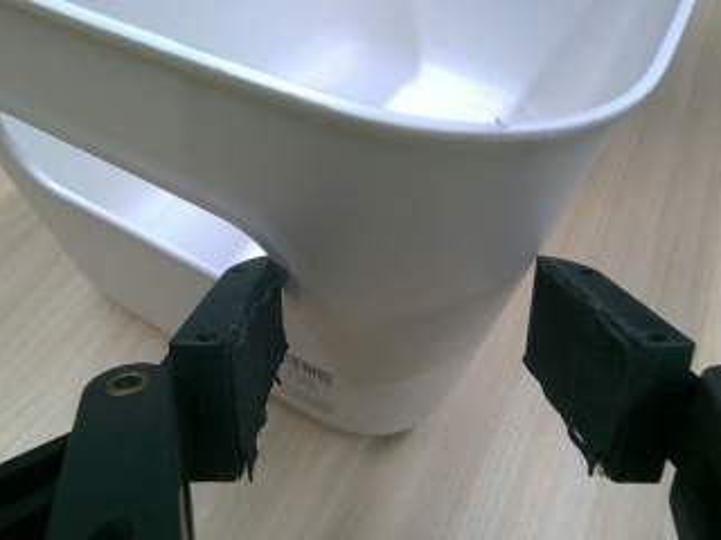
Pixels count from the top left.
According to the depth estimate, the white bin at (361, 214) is 0.076 m from the camera.
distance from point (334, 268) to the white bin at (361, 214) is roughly 0.016 m
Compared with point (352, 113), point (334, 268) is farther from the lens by 0.026 m.
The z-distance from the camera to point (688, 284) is 0.238 m.
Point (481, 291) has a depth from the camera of 0.093 m.
